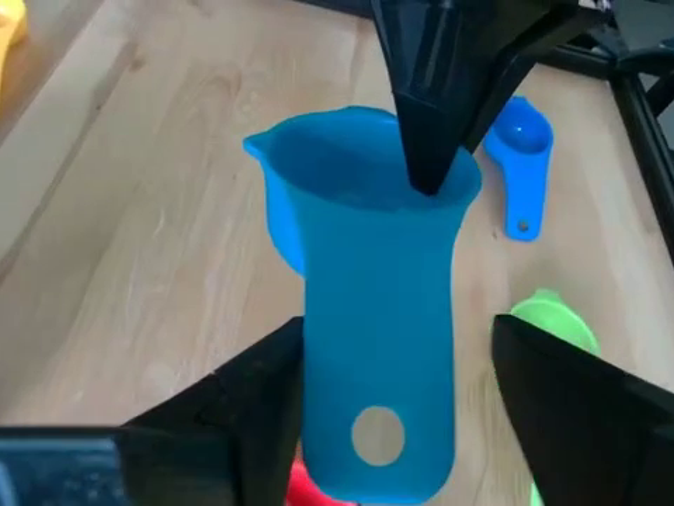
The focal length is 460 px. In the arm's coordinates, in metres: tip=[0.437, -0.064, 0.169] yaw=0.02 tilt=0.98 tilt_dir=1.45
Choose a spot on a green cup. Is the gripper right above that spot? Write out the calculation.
Green cup: pixel (542, 309)
Spot straight below the gripper: (400, 333)
Gap right in the image ≈ 0.145 m
Gap up in the image ≈ 0.097 m
Image right, in the arm's axes = (cos(yaw), sin(yaw)) = (cos(0.02), sin(0.02)) = (1.000, 0.020)
Image up, in the arm's axes = (-sin(yaw), cos(yaw)) = (-0.020, 1.000)
Move = gap right * image right + gap up * image up = 0.145 * (1.000, 0.020) + 0.097 * (-0.020, 1.000) = (0.143, 0.100) m
New position = tip + move = (0.437, -0.064) + (0.143, 0.100) = (0.580, 0.036) m
Length of the move = sqrt(0.143^2 + 0.100^2) = 0.174 m
Lined up (within 0.02 m)? 0.174 >= 0.02, so no
